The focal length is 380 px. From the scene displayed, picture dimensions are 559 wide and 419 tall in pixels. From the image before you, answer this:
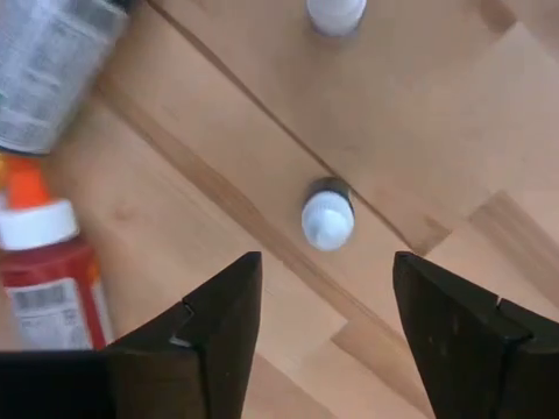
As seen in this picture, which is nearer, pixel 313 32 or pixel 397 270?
pixel 397 270

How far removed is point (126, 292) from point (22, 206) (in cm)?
5.9

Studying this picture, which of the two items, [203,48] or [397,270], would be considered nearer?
[397,270]

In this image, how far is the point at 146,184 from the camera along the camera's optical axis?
16.9 centimetres

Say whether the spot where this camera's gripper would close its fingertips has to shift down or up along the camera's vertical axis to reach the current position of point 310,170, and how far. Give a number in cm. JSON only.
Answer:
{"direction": "up", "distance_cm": 3.4}

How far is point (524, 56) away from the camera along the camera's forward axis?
13.2 centimetres

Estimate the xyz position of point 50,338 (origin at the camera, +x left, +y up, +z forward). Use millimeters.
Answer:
(92, -52, 157)

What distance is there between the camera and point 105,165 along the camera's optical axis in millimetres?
169

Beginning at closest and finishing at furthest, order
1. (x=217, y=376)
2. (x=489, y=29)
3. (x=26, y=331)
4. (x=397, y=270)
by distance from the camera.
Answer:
(x=217, y=376) < (x=397, y=270) < (x=489, y=29) < (x=26, y=331)

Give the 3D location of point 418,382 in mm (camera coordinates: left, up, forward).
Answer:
(-66, -82, 175)

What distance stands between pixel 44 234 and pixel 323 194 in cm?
11.0

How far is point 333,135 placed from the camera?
0.151m

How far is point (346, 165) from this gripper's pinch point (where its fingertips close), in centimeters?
5.8

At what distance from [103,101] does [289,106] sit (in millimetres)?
78

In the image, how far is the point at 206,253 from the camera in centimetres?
17.4

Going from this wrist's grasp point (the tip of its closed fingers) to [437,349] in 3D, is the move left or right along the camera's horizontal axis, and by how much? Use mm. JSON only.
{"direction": "right", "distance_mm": 19}

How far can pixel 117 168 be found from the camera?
169mm

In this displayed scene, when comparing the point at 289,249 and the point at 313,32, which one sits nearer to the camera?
the point at 313,32

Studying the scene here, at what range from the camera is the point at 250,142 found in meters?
0.157

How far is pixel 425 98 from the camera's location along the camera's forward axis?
141 millimetres

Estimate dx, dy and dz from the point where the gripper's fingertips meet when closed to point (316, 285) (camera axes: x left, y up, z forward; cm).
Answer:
(0.0, -1.6, 6.1)

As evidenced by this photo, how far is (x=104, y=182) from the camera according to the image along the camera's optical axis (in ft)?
0.563

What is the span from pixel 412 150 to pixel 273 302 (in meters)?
0.091

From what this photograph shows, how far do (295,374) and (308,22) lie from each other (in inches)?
6.16

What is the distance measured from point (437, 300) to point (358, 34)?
0.103 m

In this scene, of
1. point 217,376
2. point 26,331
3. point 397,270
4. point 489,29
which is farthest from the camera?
point 26,331

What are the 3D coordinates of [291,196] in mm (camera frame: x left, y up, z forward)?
(-5, 6, 160)
